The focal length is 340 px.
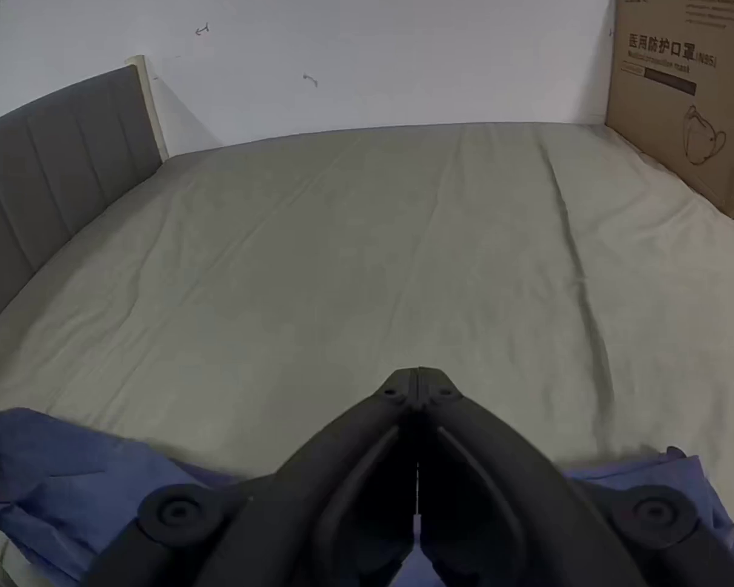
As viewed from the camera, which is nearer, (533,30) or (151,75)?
(533,30)

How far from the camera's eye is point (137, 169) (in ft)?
2.938

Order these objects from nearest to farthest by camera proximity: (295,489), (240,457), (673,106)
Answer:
1. (295,489)
2. (240,457)
3. (673,106)

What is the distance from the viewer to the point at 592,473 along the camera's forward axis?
206 mm

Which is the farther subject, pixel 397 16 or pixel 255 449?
pixel 397 16

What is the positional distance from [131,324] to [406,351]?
36.8 centimetres

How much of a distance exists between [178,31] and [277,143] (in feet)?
1.703

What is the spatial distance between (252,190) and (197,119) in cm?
55.3

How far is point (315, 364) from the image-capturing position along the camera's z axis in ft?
1.097

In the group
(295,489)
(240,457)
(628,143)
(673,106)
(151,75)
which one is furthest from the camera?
(151,75)

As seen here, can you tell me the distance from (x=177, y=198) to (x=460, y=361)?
722 mm

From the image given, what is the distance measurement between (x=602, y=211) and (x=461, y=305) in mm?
317

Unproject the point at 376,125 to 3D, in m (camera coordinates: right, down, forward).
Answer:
(0.017, -0.493, 0.931)

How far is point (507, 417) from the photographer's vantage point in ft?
0.855

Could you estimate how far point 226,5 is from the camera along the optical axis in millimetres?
711

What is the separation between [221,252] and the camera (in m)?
0.511

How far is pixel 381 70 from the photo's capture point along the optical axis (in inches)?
32.29

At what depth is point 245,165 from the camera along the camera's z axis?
31.98 inches

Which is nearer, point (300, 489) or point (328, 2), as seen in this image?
point (300, 489)

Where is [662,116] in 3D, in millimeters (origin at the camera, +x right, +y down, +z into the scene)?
(705, -400, 534)

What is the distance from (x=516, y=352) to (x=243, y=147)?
0.966 meters

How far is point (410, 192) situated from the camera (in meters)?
0.574

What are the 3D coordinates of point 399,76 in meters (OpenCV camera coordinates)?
(0.076, -0.603, 0.826)
